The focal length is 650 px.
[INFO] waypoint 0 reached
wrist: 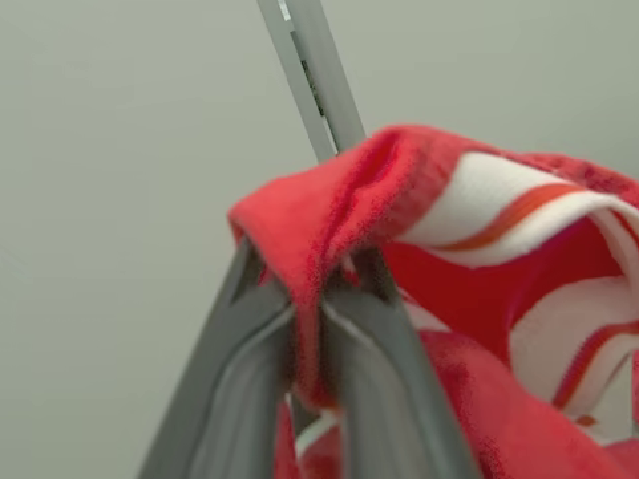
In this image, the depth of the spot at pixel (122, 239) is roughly 61.0cm.
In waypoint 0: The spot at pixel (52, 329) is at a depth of 57.5cm.
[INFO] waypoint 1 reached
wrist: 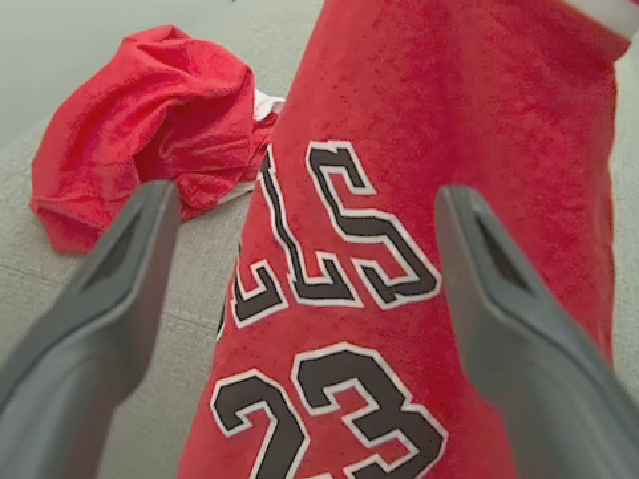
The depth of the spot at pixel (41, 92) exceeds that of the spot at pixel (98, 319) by 80.7cm.
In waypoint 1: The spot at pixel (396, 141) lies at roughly 19.3cm from the camera.
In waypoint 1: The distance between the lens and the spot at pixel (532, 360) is 7.8cm.
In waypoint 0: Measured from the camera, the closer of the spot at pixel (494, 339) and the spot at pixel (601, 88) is the spot at pixel (494, 339).
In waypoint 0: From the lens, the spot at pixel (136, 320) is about 63.0cm away.
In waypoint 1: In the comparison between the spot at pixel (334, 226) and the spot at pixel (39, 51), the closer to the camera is the spot at pixel (334, 226).
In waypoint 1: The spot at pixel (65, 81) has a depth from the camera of 93.0cm.
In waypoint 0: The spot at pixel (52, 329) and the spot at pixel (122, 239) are 10.1cm apart.
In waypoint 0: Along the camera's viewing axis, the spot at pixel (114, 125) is 58.9cm out.
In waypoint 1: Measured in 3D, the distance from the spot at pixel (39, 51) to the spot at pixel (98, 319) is 89.8cm.
